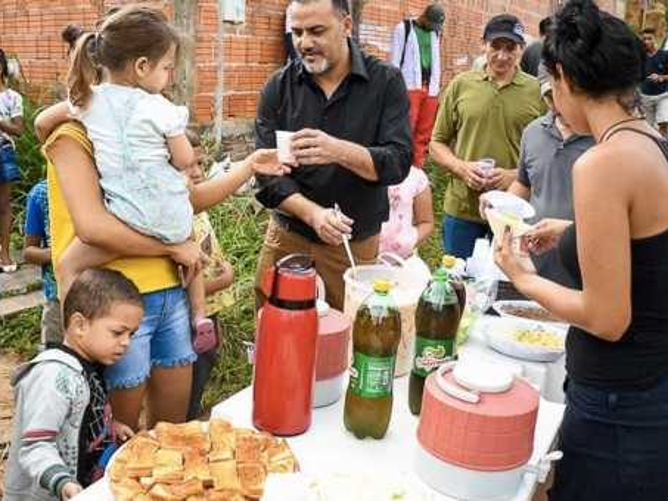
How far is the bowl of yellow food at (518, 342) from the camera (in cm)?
236.4
